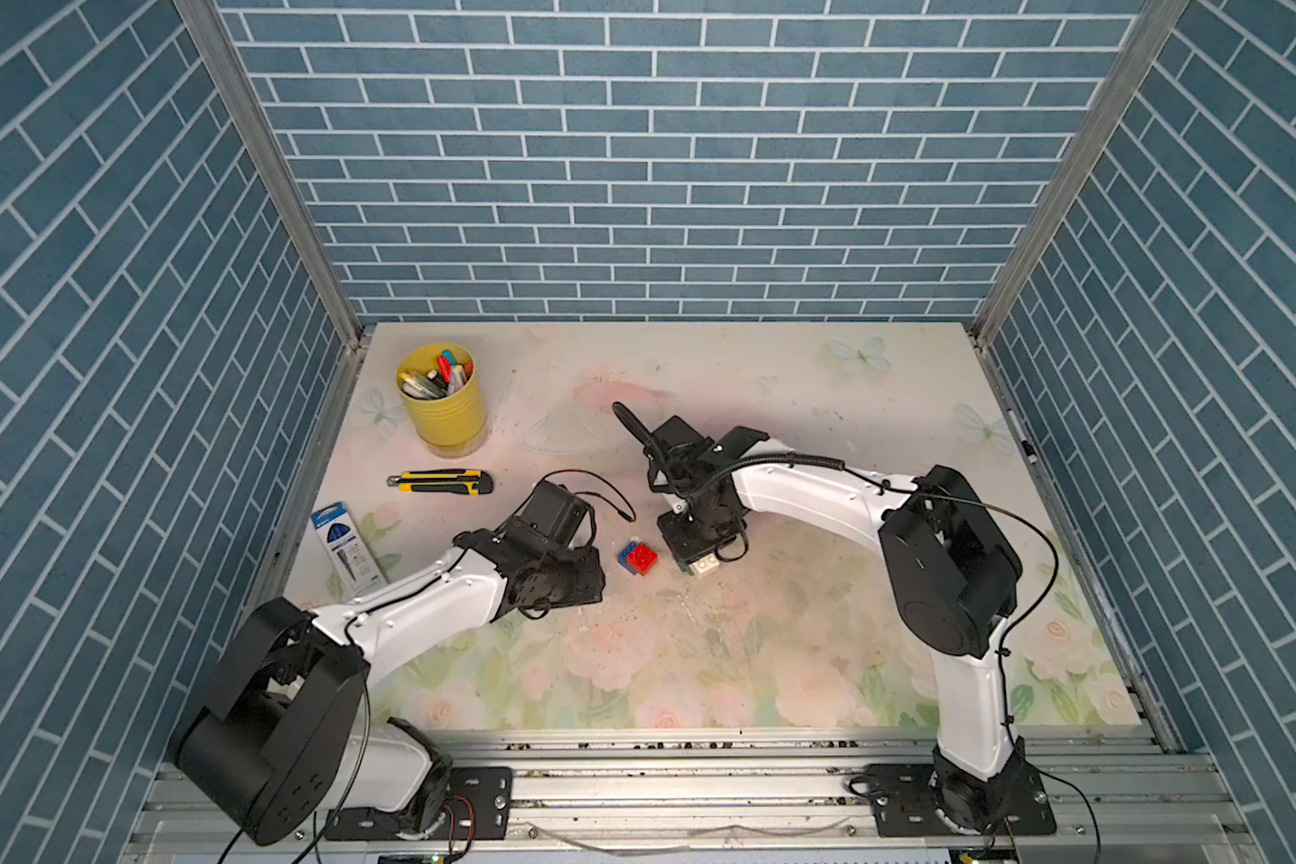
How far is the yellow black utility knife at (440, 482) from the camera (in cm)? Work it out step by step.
True span: about 17.1 cm
Edges: (385, 482), (495, 482)
Apparent span = 495 - 385 = 110 px
Focal length: about 670 px
Distance from the camera = focal length * true span / apparent span = 670 * 17.1 / 110 = 104.2 cm
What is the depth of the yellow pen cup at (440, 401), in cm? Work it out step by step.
True span: about 17.8 cm
Edges: (431, 344), (450, 458)
Apparent span = sqrt((450 - 431)^2 + (458 - 344)^2) = 116 px
Distance from the camera = focal length * true span / apparent span = 670 * 17.8 / 116 = 102.8 cm
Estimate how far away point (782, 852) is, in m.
0.727
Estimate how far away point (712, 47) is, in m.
0.876
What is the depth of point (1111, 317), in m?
0.939
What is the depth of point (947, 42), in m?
0.877
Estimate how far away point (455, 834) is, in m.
0.726
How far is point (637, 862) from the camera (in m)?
0.719
